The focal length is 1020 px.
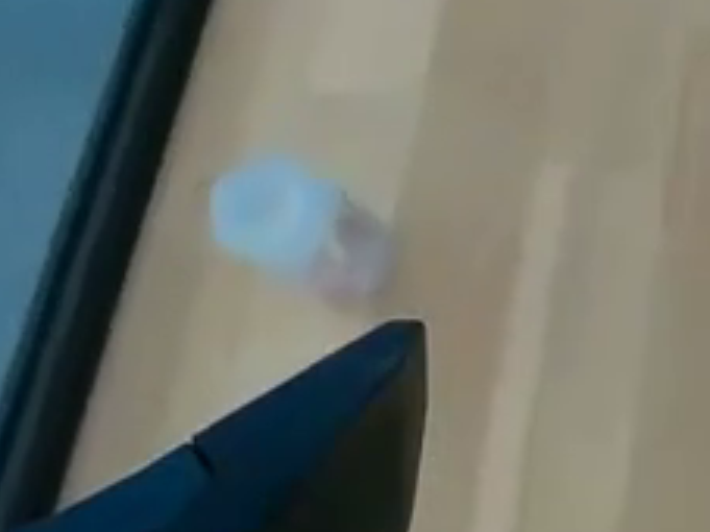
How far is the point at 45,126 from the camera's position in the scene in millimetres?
1704

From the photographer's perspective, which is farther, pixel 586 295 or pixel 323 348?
pixel 323 348

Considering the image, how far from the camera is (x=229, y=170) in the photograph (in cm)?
39.2

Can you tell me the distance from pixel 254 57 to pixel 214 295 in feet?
0.314

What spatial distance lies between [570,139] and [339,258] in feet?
0.287

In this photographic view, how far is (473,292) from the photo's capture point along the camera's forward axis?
335 mm

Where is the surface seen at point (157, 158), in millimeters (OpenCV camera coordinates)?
(-71, -41, 404)

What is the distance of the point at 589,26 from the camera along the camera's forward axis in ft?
1.139

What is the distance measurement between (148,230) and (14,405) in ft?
0.245

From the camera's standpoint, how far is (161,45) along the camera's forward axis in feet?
1.332

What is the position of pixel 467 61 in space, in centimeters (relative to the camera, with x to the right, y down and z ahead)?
(4.1, -7.4, 36.4)

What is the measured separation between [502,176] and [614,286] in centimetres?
5.7

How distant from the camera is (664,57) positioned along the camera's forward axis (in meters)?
0.331

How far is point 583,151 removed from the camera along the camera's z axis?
33.3 cm

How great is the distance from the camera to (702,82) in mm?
322

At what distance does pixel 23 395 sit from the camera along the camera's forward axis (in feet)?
1.240

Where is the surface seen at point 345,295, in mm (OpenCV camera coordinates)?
(-1, 10, 350)

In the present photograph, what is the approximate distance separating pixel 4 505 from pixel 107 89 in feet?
0.495

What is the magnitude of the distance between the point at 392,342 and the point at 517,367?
22.7 centimetres
